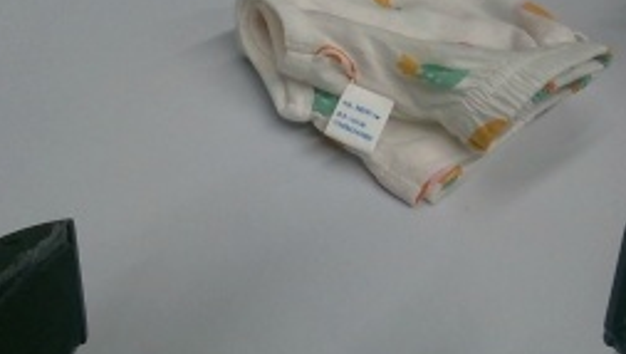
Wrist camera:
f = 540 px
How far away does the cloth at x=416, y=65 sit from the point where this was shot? 21.8 cm.
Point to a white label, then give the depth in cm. x=360, y=117, 21.7 cm
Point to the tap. Not in the image.
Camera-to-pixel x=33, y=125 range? 20.6 cm.
